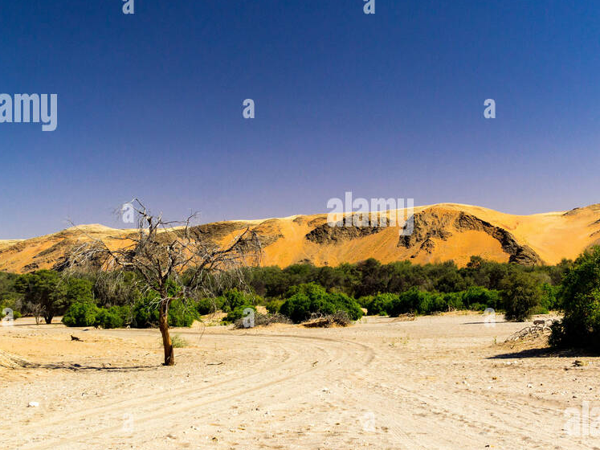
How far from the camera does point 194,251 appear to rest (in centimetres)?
1746

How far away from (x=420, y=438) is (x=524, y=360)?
880 centimetres

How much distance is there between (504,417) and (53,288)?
4141 cm

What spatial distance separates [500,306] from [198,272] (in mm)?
23501

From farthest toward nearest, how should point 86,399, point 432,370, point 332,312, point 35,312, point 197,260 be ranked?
point 35,312 > point 332,312 > point 197,260 > point 432,370 > point 86,399

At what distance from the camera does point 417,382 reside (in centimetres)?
1198

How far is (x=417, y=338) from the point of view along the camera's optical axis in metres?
22.2

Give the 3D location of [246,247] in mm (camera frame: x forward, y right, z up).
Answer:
(17232, -1642, -784)

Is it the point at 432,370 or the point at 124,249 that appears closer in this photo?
the point at 432,370

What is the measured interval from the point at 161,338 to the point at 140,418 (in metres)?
21.0

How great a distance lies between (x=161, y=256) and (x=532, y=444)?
43.8 feet

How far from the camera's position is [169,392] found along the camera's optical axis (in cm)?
1213

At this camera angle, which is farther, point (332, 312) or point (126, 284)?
point (332, 312)

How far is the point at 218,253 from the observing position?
17.6 meters

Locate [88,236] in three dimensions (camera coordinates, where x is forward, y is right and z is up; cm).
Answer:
(1841, -690, -45)

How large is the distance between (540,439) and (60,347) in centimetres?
2143

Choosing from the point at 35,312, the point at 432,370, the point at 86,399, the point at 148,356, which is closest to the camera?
the point at 86,399

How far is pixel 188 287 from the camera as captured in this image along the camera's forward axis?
17.4m

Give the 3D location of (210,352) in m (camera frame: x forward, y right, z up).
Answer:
(21.16, -3.46, -5.13)

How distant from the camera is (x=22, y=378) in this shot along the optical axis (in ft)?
50.0

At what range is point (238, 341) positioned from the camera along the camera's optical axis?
25178 millimetres

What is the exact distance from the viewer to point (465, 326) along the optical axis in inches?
1029

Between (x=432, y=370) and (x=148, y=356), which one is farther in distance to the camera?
(x=148, y=356)
